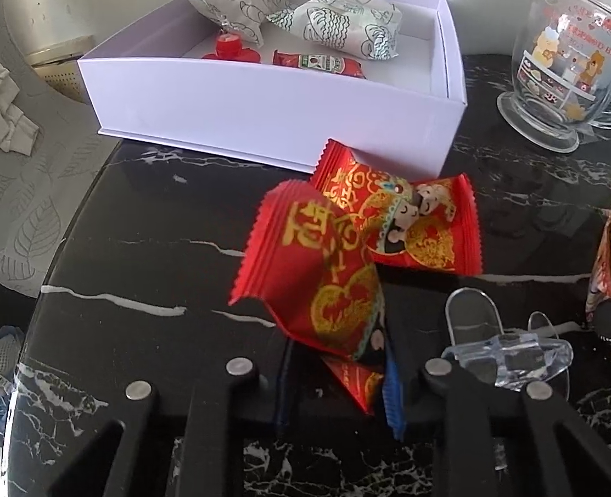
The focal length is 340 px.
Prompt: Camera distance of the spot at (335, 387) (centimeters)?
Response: Somewhere near 11.8 cm.

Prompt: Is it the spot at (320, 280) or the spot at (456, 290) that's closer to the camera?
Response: Going with the spot at (320, 280).

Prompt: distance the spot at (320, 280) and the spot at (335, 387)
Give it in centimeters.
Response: Best guess: 6.3 cm.

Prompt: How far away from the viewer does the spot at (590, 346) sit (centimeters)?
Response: Looks like 11.6 cm.

